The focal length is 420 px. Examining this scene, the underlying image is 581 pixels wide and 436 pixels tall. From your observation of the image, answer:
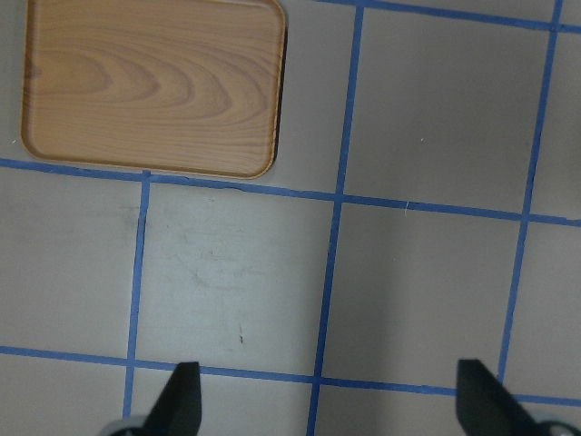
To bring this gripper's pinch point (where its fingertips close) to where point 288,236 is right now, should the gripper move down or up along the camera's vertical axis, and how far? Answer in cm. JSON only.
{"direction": "up", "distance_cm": 3.4}

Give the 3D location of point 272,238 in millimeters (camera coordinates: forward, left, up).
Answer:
(530, 27, -27)

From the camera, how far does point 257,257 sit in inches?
20.90

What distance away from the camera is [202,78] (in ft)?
1.68

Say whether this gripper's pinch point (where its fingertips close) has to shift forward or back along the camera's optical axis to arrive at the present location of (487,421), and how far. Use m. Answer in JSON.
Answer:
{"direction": "back", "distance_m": 0.038}

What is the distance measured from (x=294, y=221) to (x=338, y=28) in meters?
0.24

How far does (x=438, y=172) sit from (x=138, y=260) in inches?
15.50

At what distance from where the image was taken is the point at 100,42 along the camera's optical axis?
19.89 inches

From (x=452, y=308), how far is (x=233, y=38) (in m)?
0.44

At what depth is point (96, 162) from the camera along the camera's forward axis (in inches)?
20.34

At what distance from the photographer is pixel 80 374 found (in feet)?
1.76

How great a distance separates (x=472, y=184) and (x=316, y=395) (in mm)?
337

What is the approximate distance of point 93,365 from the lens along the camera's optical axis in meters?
0.54

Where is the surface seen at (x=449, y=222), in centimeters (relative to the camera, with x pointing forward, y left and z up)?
(53.4, -19.7, -0.6)

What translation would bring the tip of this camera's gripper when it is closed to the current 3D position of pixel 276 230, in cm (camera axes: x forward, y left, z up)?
(36.8, 3.5, 4.2)

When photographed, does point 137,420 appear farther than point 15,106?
Yes

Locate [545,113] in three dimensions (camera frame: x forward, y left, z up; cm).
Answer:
(52.6, -31.5, 13.1)

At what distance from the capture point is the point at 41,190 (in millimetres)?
518

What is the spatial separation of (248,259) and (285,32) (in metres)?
0.28

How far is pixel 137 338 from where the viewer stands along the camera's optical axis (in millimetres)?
535

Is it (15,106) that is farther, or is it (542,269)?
(542,269)

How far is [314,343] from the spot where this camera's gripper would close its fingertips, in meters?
0.40

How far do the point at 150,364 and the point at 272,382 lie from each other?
0.16 metres

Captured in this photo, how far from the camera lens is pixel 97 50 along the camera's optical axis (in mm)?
506
